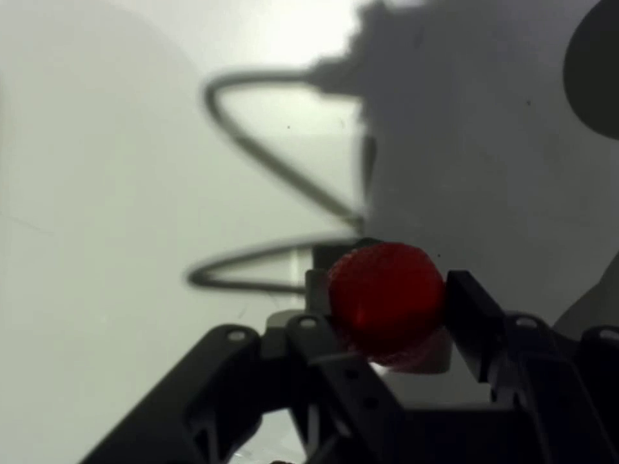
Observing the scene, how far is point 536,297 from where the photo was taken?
0.618ft

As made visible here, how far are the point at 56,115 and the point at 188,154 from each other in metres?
0.060

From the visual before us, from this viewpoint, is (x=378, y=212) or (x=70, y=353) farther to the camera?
(x=70, y=353)

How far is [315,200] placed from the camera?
19.1cm

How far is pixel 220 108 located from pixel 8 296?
0.151 metres

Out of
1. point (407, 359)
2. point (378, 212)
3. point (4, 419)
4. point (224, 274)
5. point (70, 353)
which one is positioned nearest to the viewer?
point (407, 359)

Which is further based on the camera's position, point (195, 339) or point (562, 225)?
point (195, 339)

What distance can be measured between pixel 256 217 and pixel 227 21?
0.249 feet

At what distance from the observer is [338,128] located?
180mm

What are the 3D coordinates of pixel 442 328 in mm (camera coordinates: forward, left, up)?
(168, -47, -34)

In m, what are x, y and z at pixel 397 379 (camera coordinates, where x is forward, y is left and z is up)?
(0.211, -0.039, -0.066)

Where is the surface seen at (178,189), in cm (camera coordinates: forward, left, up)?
(20.1, 5.6, 1.8)

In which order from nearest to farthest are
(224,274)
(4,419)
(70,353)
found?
(224,274) < (70,353) < (4,419)

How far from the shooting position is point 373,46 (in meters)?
0.169

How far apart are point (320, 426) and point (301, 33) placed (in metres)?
0.134

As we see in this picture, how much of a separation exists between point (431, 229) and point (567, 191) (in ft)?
0.163

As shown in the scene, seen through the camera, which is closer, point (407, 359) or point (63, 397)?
point (407, 359)

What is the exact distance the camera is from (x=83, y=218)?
21.4cm

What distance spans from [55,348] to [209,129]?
147 mm

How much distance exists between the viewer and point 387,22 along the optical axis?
16.6 centimetres

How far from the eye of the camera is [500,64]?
16.4cm

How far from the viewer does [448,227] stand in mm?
185

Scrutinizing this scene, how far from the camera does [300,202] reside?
0.192 m
